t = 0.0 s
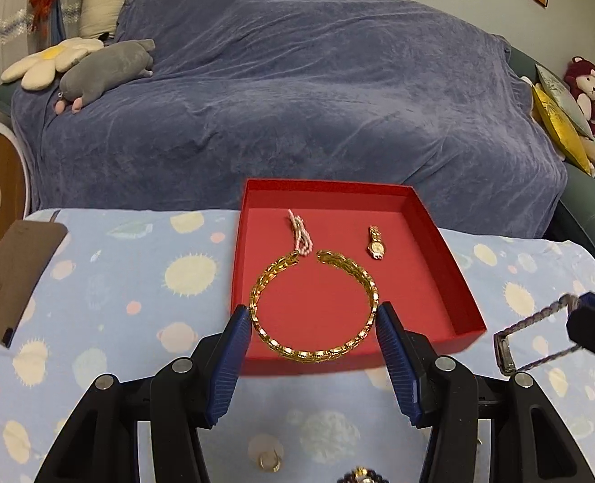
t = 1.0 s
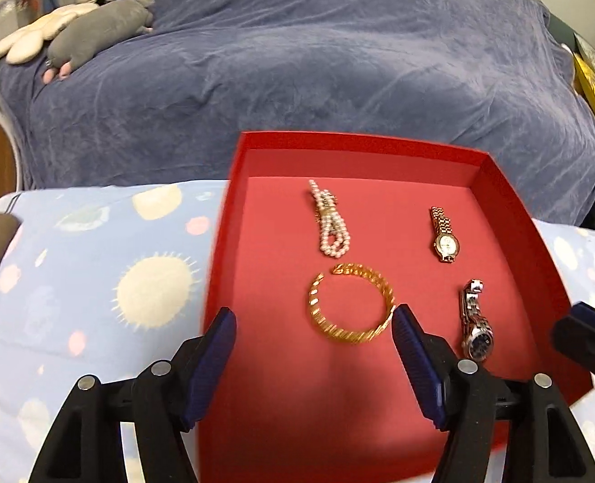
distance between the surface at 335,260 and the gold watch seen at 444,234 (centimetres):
9.6
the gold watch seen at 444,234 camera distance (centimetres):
20.9
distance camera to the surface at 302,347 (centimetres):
16.5
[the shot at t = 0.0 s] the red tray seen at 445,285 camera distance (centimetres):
30.0
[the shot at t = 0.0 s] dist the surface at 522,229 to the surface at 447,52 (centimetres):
87.4
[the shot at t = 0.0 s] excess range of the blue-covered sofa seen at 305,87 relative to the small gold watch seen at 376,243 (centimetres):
47.5
